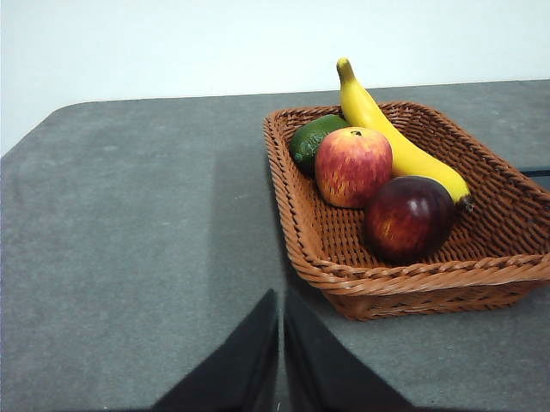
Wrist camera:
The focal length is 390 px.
distance from camera to the spot at (524,330) (cm)	25.9
the spot at (284,106) depth (cm)	65.4
the spot at (290,15) z distance from camera (cm)	64.9
camera range to the spot at (94,54) (cm)	64.5
lens-to-spot at (229,384) distance (cm)	7.3
